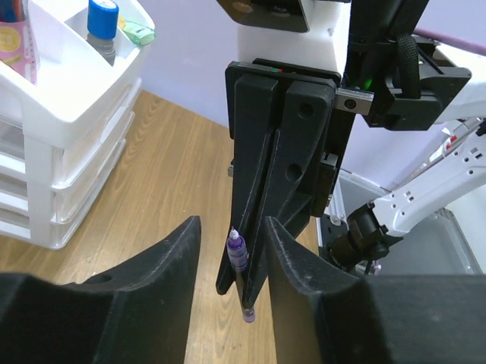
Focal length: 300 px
The gap between the jaw tips and the purple pen is about 1.0 cm.
